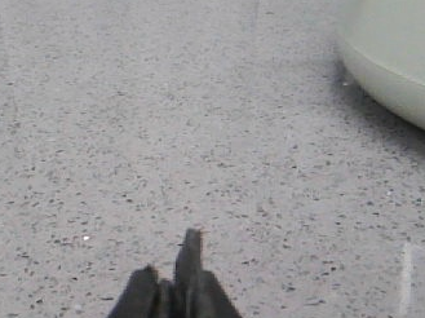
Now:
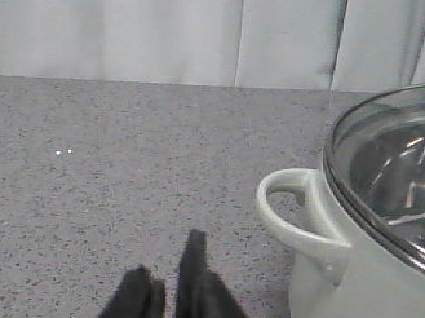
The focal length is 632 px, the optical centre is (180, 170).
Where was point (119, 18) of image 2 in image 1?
out of view
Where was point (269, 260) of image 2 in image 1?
[307, 41]
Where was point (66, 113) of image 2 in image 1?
out of view
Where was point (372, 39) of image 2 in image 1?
out of view
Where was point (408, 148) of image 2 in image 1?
out of view
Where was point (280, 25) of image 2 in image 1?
out of view
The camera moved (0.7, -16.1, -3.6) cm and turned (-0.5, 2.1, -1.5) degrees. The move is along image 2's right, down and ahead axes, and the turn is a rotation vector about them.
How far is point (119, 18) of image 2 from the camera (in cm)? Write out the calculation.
Same point in image 1: out of view, so can't triangulate
Depth by eye ≈ 74.0 cm
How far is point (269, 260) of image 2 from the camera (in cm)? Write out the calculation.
Same point in image 1: (307, 41)
Lens distortion: small
Corrected for the turn = (307, 41) rotated by (0.5, -2.1, 1.5) degrees = (287, 39)
Parallax in y = 39 − 260 = -221 px
Pixels from centre = 39 − 170 = -131 px
Depth = (focal length × move down − pixels from centre × move ahead) ÷ parallax = (632 × (-16.1) − (-131) × (-3.6)) ÷ (-221) = (-10175.2 − 471.6) ÷ (-221) = -10646.8 ÷ (-221) = 48.2 cm
